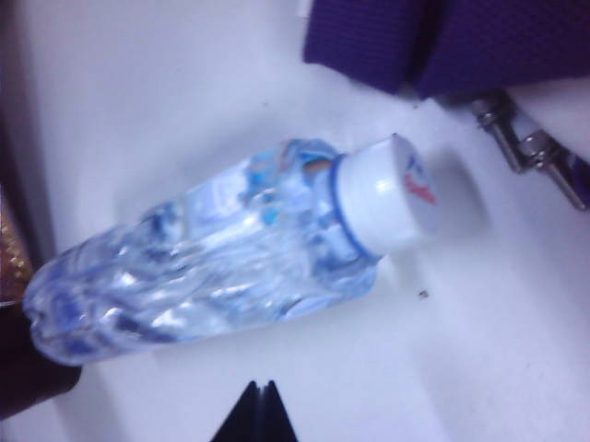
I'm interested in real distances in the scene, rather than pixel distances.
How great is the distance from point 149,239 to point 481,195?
0.386 feet

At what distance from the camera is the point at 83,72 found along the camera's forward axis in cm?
24.5

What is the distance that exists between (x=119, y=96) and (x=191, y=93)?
0.178 ft

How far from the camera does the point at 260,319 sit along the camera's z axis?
144 mm

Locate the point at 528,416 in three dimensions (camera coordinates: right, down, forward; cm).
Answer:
(7.6, 6.6, 14.0)

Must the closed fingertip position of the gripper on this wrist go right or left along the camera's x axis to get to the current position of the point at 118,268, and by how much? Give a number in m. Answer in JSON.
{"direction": "left", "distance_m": 0.061}

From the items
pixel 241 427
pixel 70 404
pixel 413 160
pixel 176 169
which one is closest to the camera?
pixel 241 427

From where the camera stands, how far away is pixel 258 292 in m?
0.136

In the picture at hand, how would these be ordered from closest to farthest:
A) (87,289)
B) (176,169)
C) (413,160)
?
(413,160)
(87,289)
(176,169)

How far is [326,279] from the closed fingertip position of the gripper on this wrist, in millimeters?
40

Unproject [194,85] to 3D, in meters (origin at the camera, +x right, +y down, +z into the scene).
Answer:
(-0.051, -0.065, 0.202)

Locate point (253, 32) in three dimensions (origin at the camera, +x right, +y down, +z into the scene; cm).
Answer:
(-2.0, -8.0, 18.0)

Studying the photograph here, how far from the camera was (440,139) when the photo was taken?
145mm

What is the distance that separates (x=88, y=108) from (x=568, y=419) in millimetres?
271

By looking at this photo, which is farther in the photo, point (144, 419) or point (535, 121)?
point (144, 419)

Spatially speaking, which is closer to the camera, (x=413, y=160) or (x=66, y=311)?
(x=413, y=160)

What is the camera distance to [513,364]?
14.0 cm

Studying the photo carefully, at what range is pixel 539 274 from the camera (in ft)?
0.437

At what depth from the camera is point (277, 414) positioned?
83 millimetres

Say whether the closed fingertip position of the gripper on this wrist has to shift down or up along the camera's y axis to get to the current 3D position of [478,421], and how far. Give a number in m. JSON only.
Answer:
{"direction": "down", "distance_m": 0.034}

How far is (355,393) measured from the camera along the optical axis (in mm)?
174

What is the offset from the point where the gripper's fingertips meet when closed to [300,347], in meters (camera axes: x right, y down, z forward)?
(0.009, 0.020, 0.090)

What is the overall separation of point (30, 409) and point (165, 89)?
0.857 feet

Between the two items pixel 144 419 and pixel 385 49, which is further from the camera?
pixel 144 419

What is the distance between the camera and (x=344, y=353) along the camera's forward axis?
6.85 inches

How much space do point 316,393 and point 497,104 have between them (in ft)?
0.443

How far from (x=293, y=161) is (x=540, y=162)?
73 millimetres
